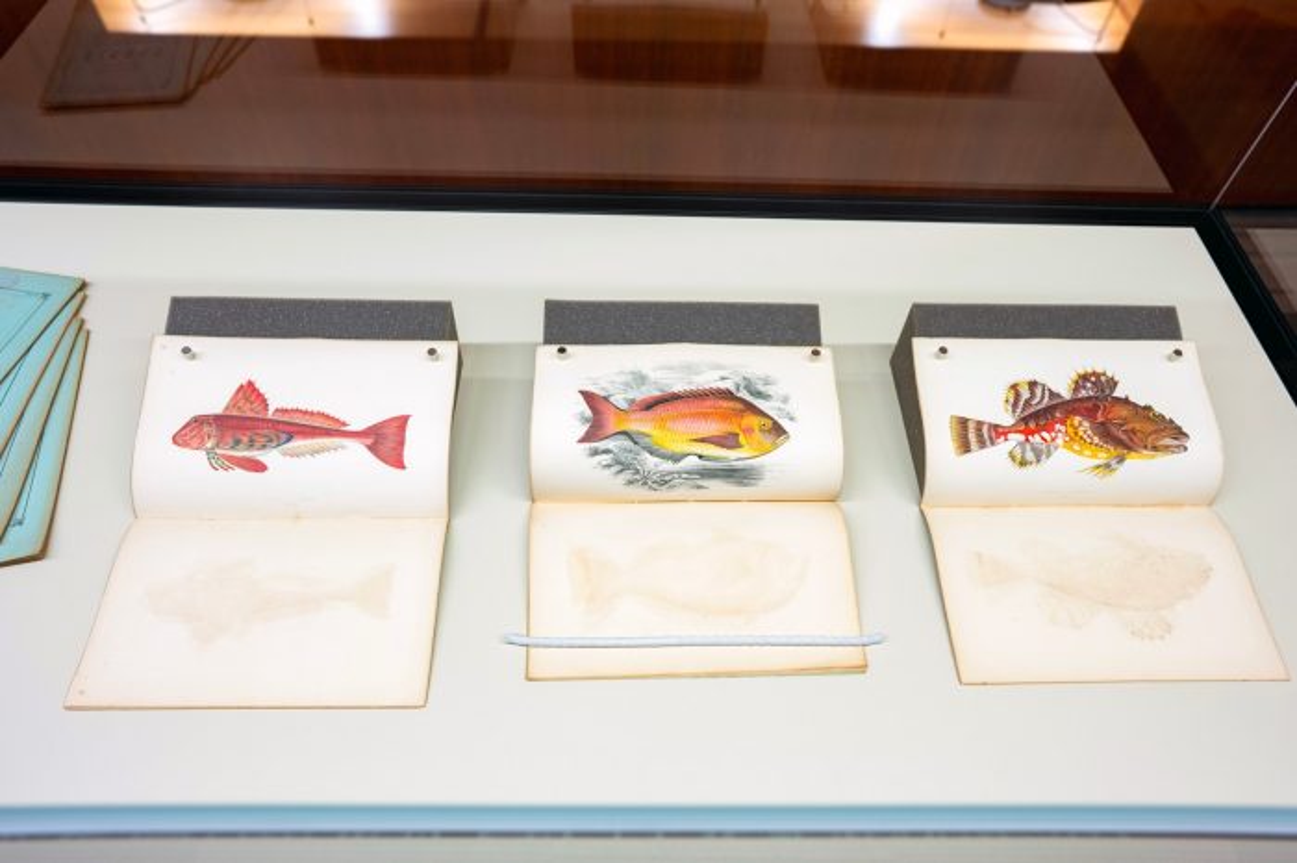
If you stretched a string from the gray foam strip seen at x=1014, y=328 straight to the red fish illustration seen at x=282, y=434, how long would it be, in cm? around 61.2 cm
Could you tell me the width of the open book seen at x=278, y=526, in cm? around 26.1 cm
How long is the spotted fish illustration with striped fin seen at x=1073, y=425 please, in cm? around 19.2 cm
What's the biggest dimension of the gray foam strip seen at x=1014, y=328, in cm? around 24.8 cm
Give the true size of the red fish illustration seen at x=282, y=434 along its longest axis. [cm] around 17.9 cm
